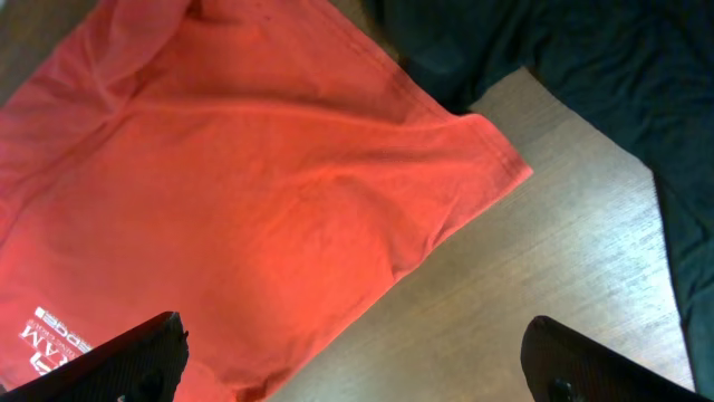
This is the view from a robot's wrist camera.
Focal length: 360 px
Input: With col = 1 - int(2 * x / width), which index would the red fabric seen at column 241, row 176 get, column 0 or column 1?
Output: column 1
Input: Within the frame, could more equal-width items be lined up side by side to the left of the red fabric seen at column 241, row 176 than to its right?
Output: no
